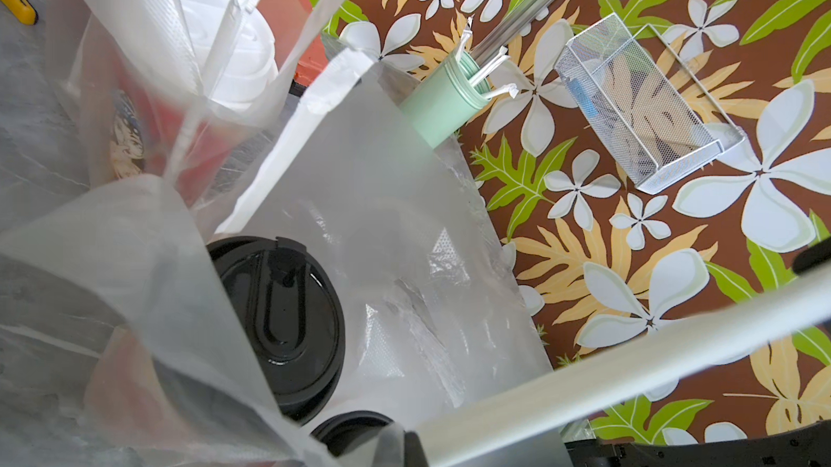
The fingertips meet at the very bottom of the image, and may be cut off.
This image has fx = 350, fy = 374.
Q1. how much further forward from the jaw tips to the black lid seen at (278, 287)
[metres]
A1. 0.067

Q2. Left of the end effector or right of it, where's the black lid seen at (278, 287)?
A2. left

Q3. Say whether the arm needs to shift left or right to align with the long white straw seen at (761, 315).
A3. right

